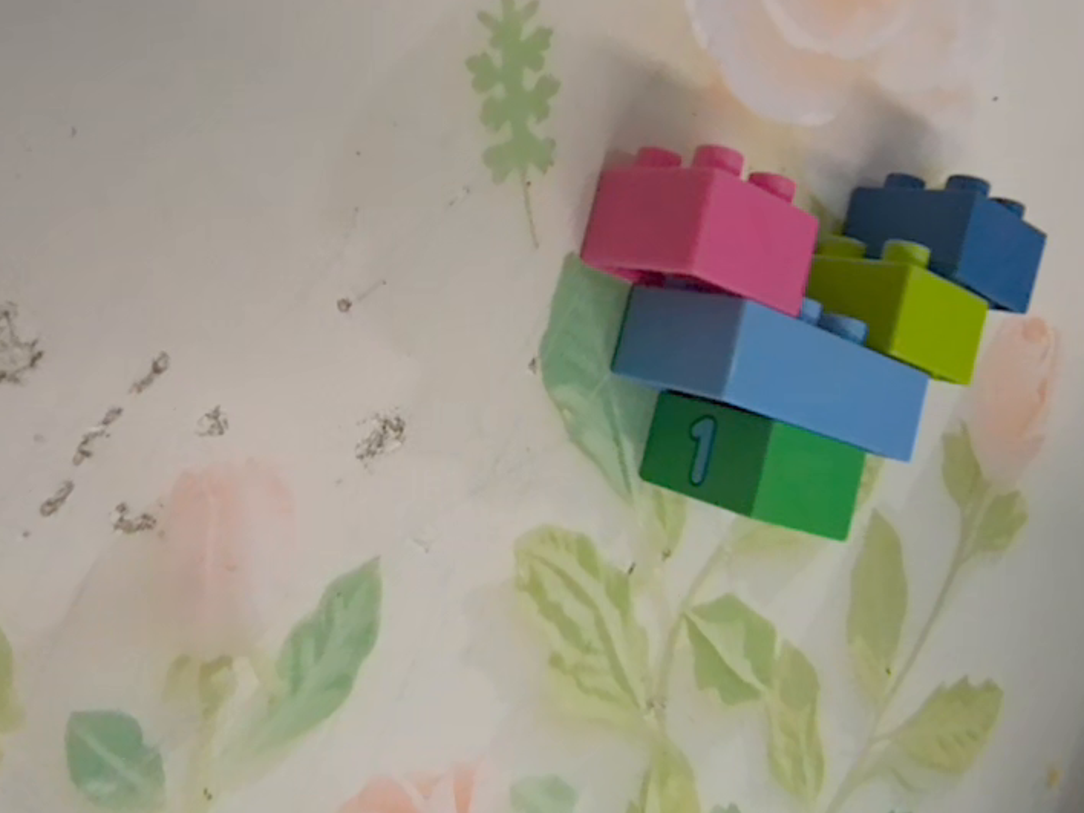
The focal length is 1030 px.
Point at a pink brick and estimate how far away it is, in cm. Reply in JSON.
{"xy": [691, 222], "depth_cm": 19.1}
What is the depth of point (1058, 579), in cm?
32.4
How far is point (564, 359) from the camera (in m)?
0.214
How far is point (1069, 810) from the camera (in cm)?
34.2
